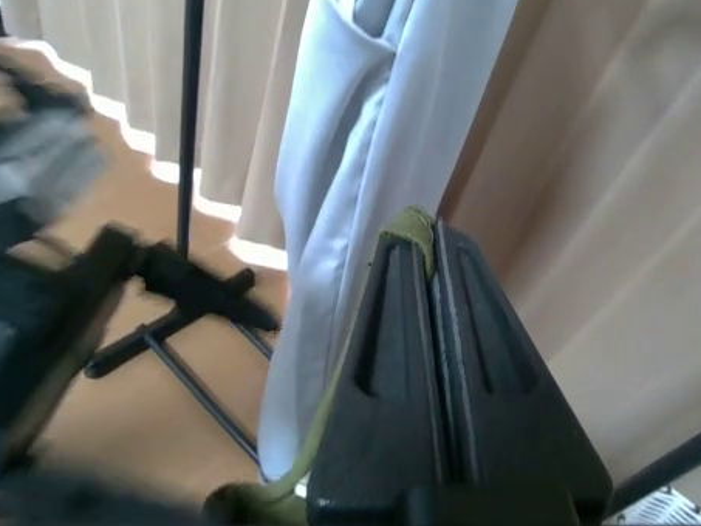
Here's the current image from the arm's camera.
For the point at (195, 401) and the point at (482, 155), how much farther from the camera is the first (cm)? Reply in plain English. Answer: 25.1cm, approximately.
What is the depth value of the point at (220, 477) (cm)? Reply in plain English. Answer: I'd say 85.3cm.
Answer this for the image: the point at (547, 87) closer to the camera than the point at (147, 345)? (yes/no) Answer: Yes.
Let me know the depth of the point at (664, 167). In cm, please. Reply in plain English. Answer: Looks like 53.5cm.
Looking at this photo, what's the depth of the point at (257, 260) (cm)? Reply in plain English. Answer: Looks like 109.2cm.
